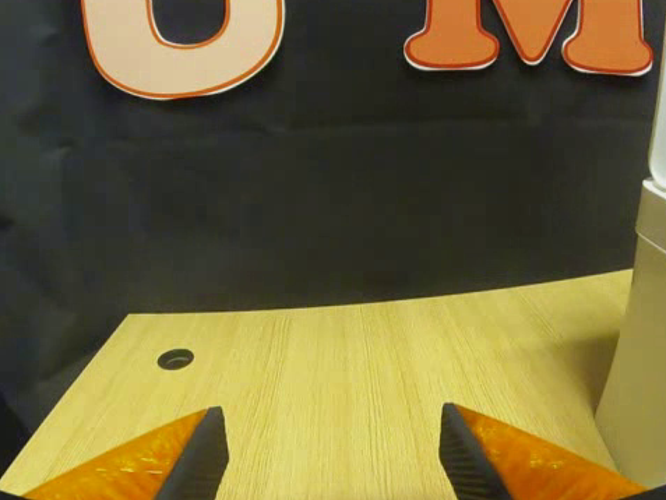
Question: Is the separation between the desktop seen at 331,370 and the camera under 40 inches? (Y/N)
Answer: Y

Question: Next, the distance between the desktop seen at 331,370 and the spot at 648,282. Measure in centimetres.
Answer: It comes to 37.6 centimetres.

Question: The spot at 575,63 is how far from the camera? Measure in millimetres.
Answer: Looks like 445 millimetres.

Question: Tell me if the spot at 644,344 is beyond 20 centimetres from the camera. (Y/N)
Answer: Y

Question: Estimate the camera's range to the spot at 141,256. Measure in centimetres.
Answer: I'd estimate 56.8 centimetres.

